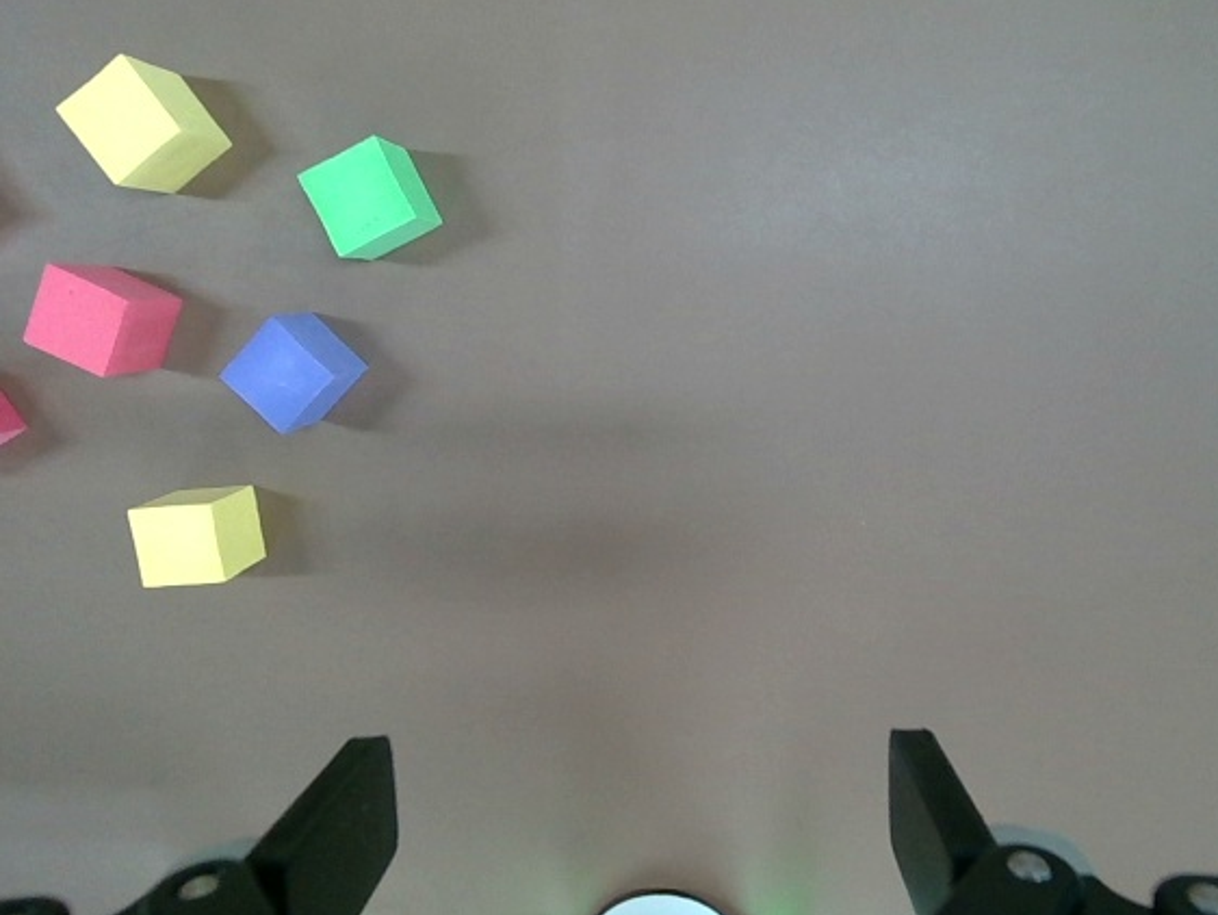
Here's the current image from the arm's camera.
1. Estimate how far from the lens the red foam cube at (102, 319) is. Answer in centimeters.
about 57.8 cm
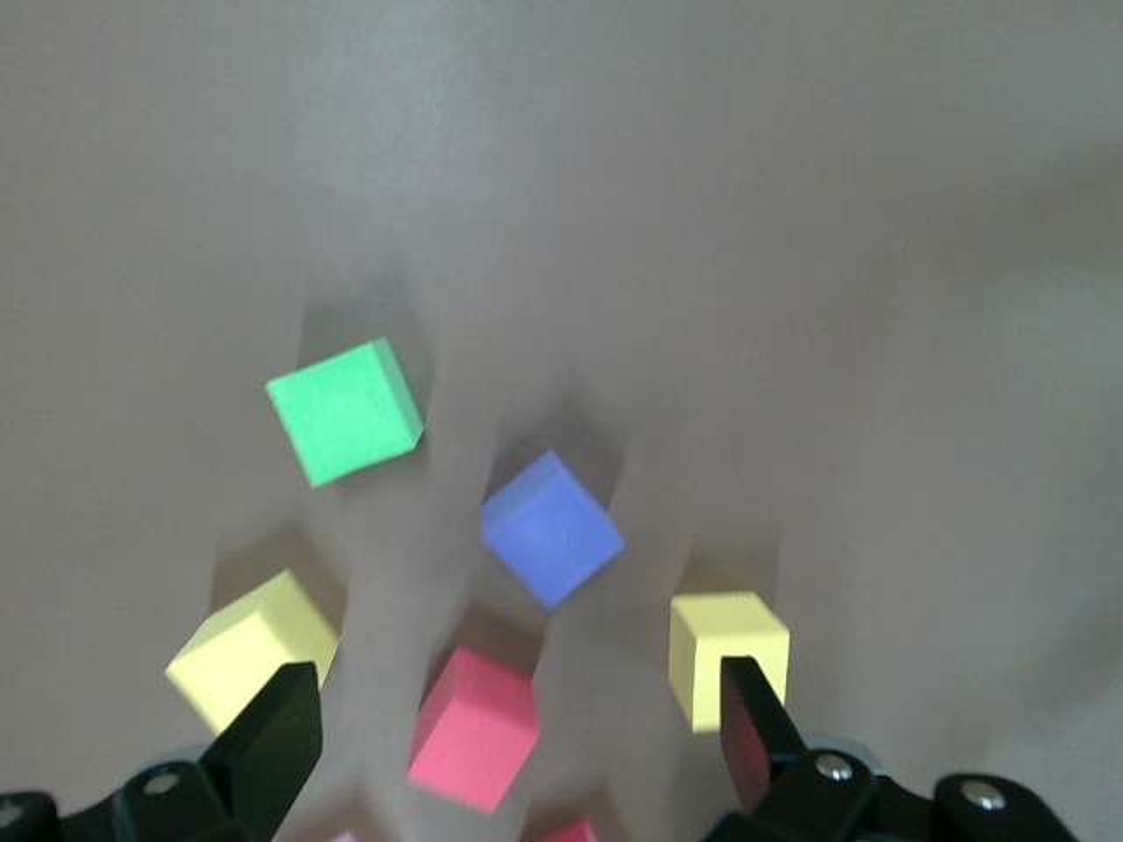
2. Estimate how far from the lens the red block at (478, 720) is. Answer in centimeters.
about 40.5 cm
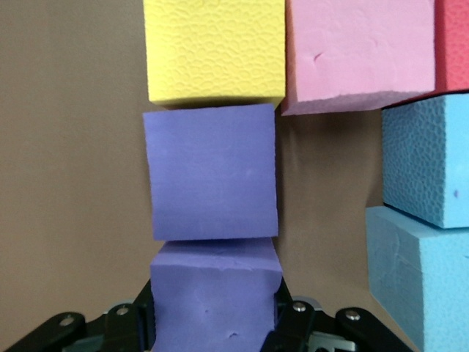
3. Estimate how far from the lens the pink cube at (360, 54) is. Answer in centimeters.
about 12.1 cm
